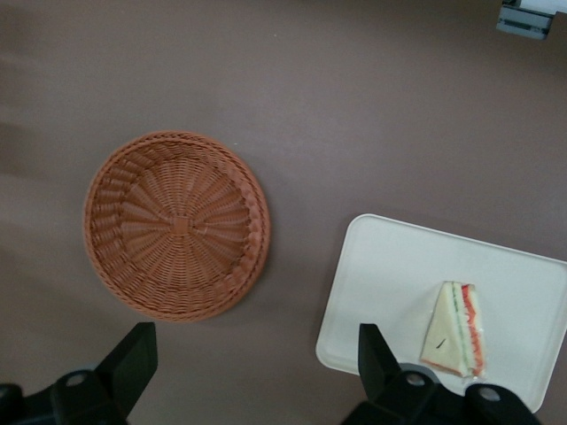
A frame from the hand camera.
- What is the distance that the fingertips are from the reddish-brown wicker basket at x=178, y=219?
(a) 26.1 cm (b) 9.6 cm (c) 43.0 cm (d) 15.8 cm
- c
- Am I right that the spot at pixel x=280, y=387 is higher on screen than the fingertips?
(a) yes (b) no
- b
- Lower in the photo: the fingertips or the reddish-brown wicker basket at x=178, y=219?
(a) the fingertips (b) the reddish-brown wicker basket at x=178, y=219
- a
